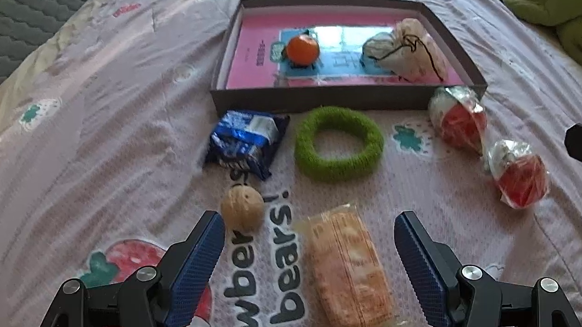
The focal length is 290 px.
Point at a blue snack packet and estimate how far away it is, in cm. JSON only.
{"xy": [246, 138], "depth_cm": 22.9}
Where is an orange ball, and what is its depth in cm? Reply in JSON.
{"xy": [302, 49], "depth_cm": 31.5}
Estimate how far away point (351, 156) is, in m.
0.24
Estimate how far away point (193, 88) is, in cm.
29.9
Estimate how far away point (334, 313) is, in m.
0.14
